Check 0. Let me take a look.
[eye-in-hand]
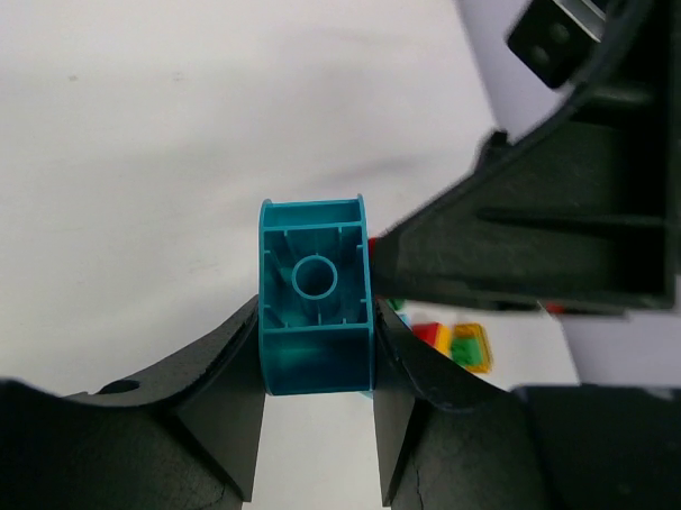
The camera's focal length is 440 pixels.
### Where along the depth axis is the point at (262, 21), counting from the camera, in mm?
approximately 452 mm

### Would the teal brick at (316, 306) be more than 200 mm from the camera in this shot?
nope

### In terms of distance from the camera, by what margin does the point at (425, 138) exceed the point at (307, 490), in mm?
approximately 208 mm

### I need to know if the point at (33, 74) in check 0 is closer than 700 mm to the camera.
yep

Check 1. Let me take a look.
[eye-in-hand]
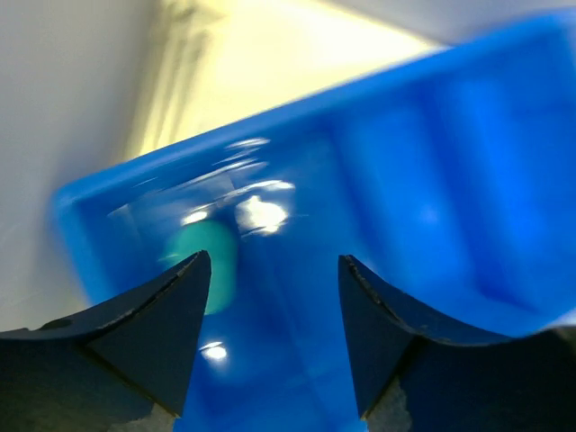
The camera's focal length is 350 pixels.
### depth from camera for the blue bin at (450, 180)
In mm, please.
approximately 280 mm

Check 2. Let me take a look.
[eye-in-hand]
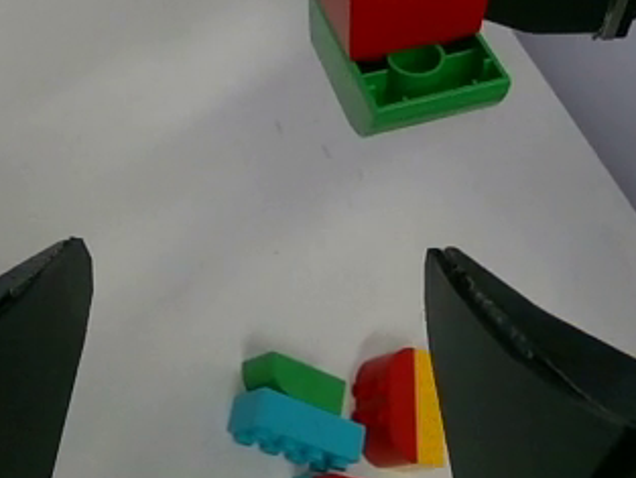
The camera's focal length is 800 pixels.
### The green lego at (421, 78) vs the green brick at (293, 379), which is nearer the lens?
the green lego

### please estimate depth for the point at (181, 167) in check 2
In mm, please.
approximately 448 mm

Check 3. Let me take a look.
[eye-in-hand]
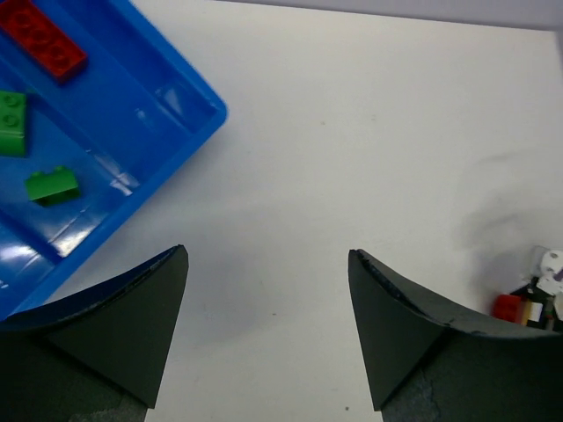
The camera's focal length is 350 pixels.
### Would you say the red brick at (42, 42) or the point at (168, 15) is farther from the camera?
the point at (168, 15)

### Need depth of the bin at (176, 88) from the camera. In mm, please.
approximately 289 mm

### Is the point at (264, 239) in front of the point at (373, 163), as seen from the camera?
yep

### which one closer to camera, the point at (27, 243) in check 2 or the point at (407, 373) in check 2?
the point at (27, 243) in check 2

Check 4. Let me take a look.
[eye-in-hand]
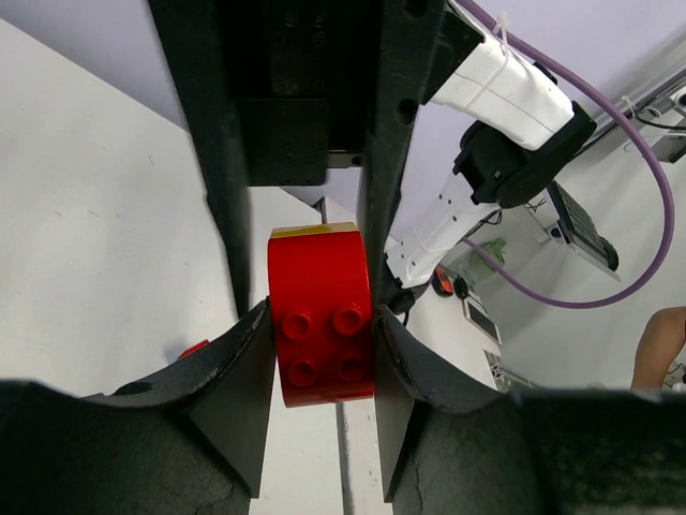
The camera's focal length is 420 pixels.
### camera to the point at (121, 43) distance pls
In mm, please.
approximately 634 mm

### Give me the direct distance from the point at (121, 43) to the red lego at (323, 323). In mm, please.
approximately 697 mm

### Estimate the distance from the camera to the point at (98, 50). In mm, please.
approximately 638 mm

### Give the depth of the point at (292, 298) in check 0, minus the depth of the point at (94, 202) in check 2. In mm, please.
-275 mm

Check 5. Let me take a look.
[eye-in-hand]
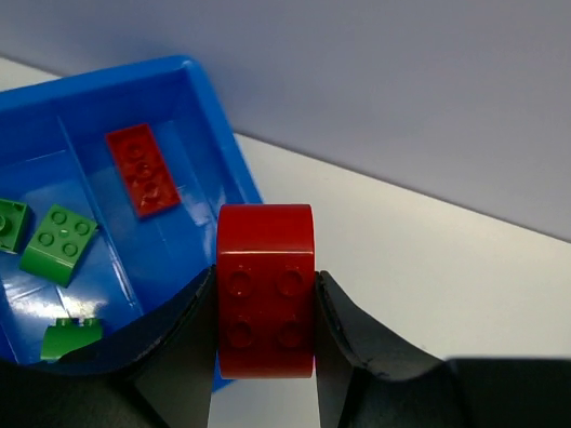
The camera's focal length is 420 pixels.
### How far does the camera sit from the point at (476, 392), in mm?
approximately 32 mm

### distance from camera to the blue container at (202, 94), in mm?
approximately 273 mm

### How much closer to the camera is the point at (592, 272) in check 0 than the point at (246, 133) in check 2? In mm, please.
359 mm

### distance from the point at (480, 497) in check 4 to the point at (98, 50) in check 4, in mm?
approximately 791 mm

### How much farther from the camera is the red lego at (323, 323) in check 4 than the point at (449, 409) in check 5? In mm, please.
96 mm

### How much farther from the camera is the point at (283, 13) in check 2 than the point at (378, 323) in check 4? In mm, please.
413 mm

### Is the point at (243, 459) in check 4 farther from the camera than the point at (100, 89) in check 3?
nope

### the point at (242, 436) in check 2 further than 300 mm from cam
yep

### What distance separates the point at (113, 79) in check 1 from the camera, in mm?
approximately 217 mm

